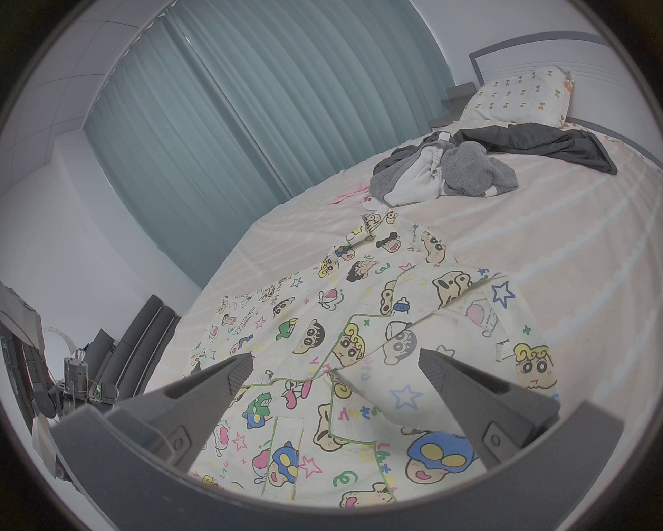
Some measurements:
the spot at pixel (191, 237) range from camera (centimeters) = 159
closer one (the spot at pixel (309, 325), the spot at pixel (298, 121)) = spot at pixel (309, 325)
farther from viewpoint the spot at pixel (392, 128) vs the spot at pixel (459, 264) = spot at pixel (392, 128)
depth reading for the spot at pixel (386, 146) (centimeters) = 124
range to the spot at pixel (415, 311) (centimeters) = 18
